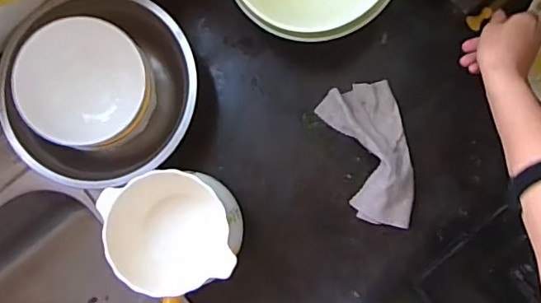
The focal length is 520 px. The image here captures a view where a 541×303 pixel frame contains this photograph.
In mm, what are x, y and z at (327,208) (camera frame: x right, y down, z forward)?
(72, 72, 643)

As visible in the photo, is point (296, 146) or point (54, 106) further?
point (296, 146)

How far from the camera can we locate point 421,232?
0.626 metres

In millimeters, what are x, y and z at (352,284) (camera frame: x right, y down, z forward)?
(100, 162, 627)

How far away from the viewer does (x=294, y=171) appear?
0.652 m

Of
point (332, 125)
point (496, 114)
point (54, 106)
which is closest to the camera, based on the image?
point (496, 114)

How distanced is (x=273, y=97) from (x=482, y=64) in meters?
0.252

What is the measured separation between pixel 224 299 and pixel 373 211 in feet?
0.698

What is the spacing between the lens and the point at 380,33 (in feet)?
2.163

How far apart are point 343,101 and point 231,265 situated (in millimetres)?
246

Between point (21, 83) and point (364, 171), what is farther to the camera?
point (364, 171)

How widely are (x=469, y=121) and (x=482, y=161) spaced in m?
0.054

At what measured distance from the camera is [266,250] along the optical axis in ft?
2.125

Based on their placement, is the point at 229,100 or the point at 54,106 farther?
the point at 229,100

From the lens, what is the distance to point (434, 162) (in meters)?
0.641

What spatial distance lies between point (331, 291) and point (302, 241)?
2.74 inches

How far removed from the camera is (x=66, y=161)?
0.625 meters

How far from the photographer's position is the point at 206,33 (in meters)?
0.670

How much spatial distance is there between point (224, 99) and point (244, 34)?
0.089 meters

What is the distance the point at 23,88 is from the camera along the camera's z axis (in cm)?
55.4

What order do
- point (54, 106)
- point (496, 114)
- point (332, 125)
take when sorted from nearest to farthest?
point (496, 114) < point (54, 106) < point (332, 125)

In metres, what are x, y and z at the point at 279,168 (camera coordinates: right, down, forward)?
(0.011, 0.021, 0.655)

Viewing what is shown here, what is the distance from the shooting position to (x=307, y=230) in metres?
0.646
